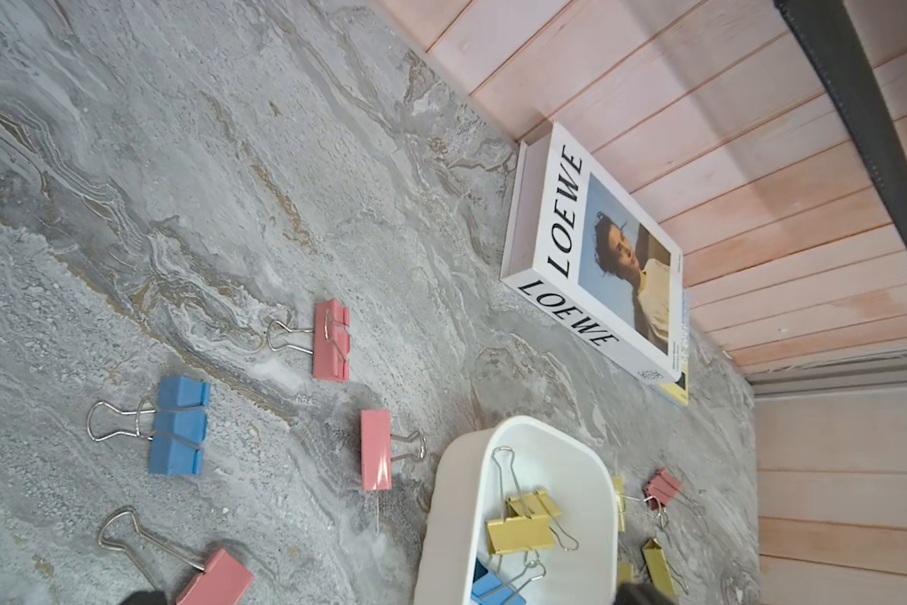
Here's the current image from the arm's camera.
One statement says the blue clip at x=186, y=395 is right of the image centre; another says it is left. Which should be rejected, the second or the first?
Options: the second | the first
the first
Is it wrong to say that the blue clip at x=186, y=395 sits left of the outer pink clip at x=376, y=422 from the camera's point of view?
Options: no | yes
no
